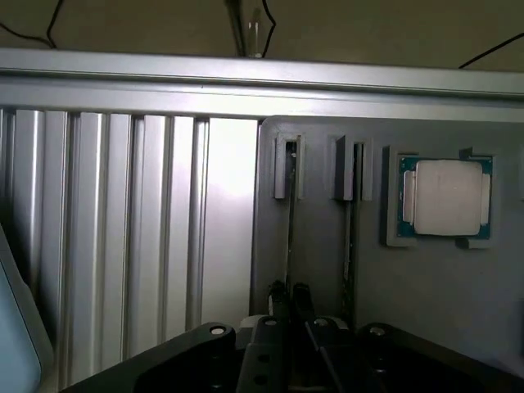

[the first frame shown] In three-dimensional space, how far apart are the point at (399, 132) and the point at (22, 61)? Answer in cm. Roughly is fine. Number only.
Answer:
23
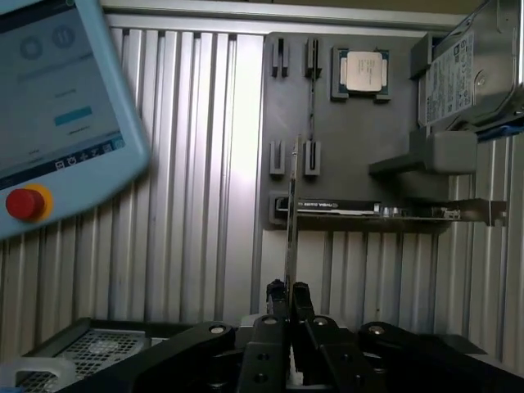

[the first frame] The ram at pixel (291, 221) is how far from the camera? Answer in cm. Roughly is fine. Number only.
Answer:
19
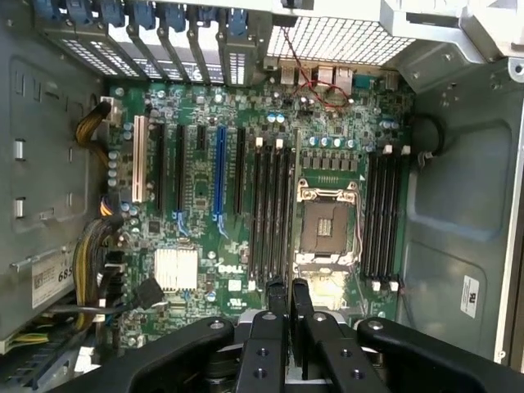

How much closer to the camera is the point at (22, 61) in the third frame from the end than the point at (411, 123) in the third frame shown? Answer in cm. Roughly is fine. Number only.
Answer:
15
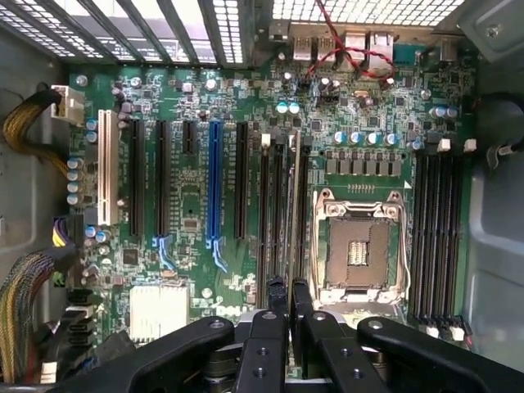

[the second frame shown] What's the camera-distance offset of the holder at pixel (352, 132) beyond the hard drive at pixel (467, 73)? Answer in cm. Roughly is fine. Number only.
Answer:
9
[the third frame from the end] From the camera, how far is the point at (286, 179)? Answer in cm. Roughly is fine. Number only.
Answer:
35
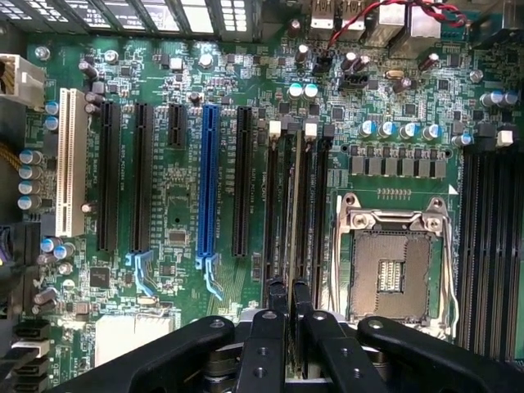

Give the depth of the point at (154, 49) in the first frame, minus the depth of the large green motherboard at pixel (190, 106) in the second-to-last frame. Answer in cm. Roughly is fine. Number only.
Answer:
78
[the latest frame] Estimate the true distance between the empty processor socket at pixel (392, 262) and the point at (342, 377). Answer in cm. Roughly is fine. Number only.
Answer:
14
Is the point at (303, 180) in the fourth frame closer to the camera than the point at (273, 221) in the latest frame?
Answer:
No
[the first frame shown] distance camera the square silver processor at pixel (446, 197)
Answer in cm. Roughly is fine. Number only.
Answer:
18
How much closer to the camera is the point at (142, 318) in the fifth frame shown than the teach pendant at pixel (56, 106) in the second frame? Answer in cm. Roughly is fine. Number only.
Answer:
13
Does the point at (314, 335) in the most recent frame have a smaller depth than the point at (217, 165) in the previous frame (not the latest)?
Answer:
Yes
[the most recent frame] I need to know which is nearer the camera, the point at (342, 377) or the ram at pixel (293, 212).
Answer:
point at (342, 377)
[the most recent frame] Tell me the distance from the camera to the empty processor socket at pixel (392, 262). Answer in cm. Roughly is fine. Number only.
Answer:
20
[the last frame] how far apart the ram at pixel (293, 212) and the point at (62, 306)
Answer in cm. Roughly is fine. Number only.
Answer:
16
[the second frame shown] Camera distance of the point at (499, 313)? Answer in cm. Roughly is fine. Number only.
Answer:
36
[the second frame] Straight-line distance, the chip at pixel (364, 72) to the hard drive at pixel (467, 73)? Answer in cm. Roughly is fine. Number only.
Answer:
10
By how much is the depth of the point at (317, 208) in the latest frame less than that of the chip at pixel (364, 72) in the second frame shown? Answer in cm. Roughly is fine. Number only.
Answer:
14
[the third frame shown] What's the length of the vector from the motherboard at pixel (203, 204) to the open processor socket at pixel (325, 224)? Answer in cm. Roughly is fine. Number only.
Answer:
13
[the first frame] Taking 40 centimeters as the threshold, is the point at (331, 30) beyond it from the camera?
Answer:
Yes
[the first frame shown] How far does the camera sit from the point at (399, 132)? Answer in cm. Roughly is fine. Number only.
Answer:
19
